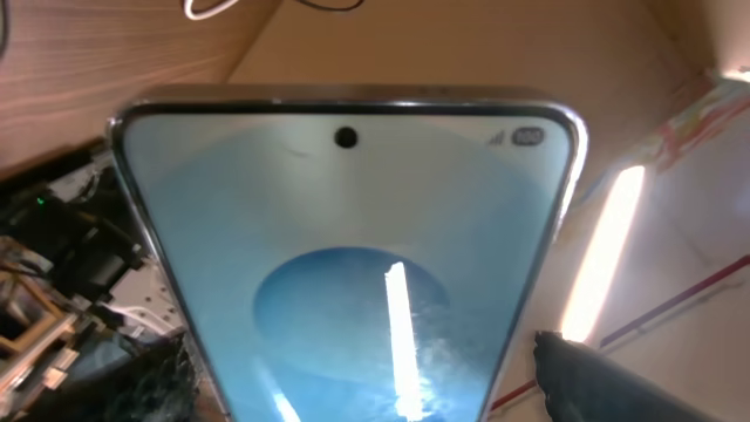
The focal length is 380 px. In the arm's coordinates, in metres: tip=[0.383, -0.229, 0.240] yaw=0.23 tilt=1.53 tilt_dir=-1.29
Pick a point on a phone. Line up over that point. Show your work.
Phone: pixel (349, 206)
Spot straight below the gripper: (372, 346)
Error right in the picture ≈ 0.029 m (measured parallel to the ground, though from here the point appears left of the landing spot)
Error up in the picture ≈ 0.009 m
Picture right, in the arm's axes = (cos(yaw), sin(yaw)) = (cos(0.23), sin(0.23)) = (0.974, 0.228)
Picture up, in the arm's axes = (-sin(yaw), cos(yaw)) = (-0.228, 0.974)
Move = error right * picture right + error up * picture up = 0.029 * (0.974, 0.228) + 0.009 * (-0.228, 0.974) = (0.026, 0.015) m
New position = tip + move = (0.383, -0.229) + (0.026, 0.015) = (0.409, -0.214) m
Length of the move = sqrt(0.026^2 + 0.015^2) = 0.030 m
Lined up before moving (within 0.02 m)? 0.030 >= 0.02, so no
